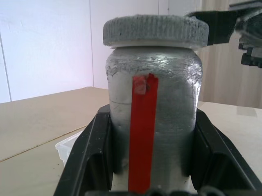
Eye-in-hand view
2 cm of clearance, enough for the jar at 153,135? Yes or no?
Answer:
No.
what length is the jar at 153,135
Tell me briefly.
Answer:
About 6.9 cm.
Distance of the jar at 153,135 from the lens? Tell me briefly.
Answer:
6.3 cm, roughly.
